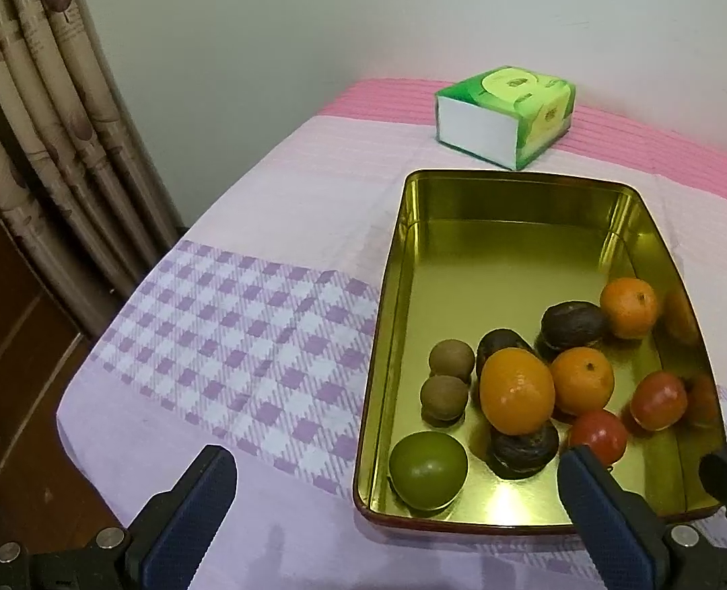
If you stretched a string from the spot at (151, 298) straight to the spot at (182, 278), how long would it be?
3.2 cm
The spot at (182, 278) is how far from the camera?
32.4 cm
Less than 20 cm between the lens and the spot at (478, 307)?
Nope
Depth to the spot at (517, 205), please.
29.3 cm
i need the depth for the spot at (703, 216)
29.2 cm
